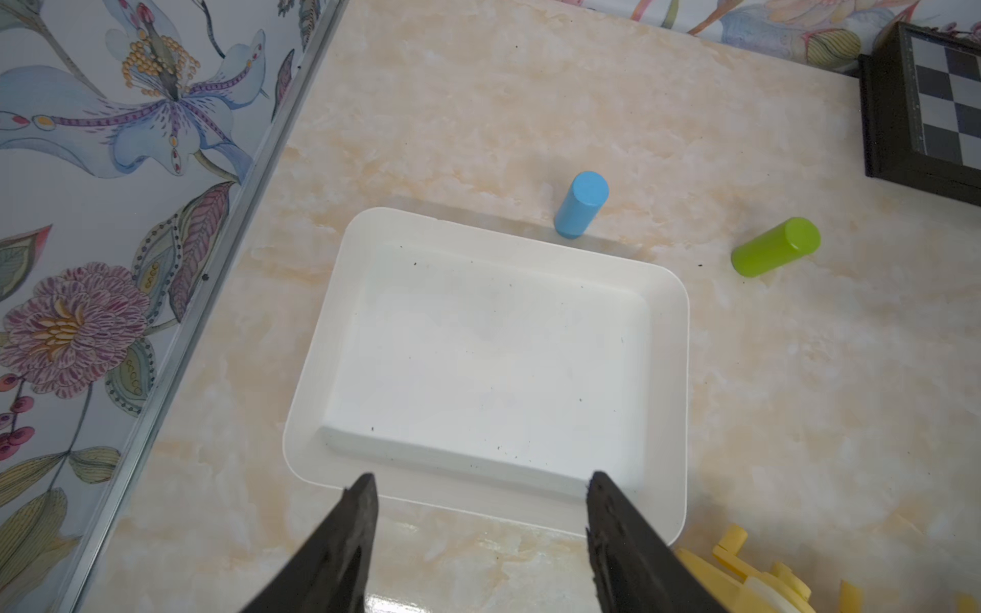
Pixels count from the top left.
Q1. Suppose the yellow sharpener and the small blue cylinder located at <587, 194> swapped spots. In the image, which side of the yellow sharpener would the small blue cylinder located at <587, 194> then be on: left or right?
A1. Right.

Q2. If you extend the line from the small blue cylinder located at <587, 194> through the yellow sharpener beyond the yellow sharpener, does it keep heading left or right horizontally?
A2. Right.

Q3. Measuring sideways from the green cylinder located at <792, 241>, which edge of the frame, left or right, could a ruler reach in the shortest distance?
A3. Right.

